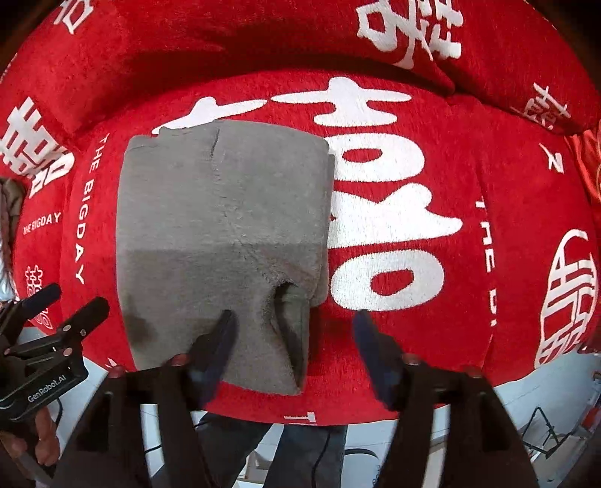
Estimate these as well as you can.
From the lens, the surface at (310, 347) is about 9.0 in away.
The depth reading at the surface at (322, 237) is 7.7 in.
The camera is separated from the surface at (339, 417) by 9.5 in.
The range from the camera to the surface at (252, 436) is 14.8 in.
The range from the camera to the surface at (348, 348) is 8.9 in.
